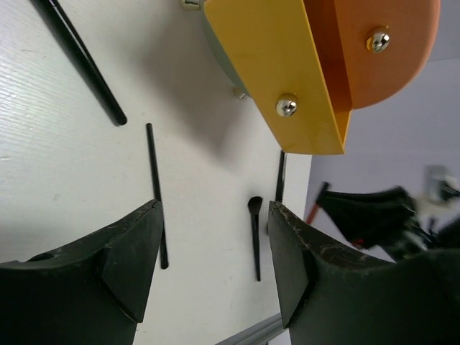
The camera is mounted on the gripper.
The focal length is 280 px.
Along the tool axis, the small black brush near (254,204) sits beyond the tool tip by 21 centimeters.
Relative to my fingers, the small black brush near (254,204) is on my right.
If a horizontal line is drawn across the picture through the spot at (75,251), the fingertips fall above it.
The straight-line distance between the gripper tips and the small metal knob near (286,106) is 17 centimeters.
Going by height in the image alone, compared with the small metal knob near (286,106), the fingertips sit lower.
